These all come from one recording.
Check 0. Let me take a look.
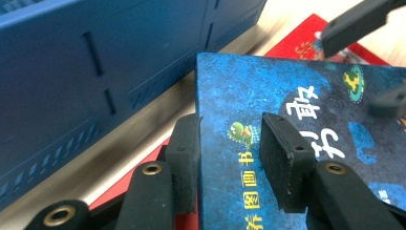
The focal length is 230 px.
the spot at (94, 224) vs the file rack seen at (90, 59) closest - The spot at (94, 224).
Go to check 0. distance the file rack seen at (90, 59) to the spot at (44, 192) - 8.3 cm.
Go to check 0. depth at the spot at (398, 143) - 11.3 cm.
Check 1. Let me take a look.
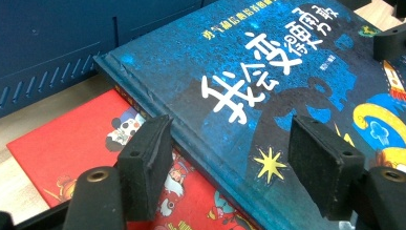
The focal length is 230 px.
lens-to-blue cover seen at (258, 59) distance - 13.9 cm.
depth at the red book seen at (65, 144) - 9.1 cm.
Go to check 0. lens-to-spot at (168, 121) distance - 15.9 cm.
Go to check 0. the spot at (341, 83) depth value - 13.7 cm.
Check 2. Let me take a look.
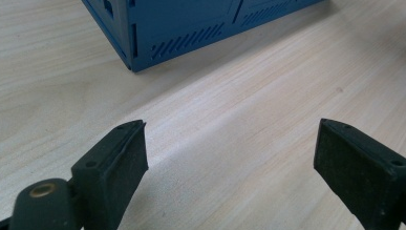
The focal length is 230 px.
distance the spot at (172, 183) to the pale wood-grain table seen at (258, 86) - 9.7 cm.
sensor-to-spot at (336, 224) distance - 13.7 cm.
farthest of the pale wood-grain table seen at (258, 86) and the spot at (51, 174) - The pale wood-grain table seen at (258, 86).
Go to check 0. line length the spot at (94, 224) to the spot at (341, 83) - 14.6 cm.
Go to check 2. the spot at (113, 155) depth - 7.0 cm.
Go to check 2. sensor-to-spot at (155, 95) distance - 15.2 cm.
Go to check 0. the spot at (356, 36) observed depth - 14.0 cm.
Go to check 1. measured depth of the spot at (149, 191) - 6.8 cm.
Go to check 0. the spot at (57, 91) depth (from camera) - 9.3 cm.
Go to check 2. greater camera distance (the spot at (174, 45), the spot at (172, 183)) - The spot at (174, 45).
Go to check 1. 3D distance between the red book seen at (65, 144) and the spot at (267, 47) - 12.6 cm.
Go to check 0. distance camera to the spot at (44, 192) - 12.6 cm.
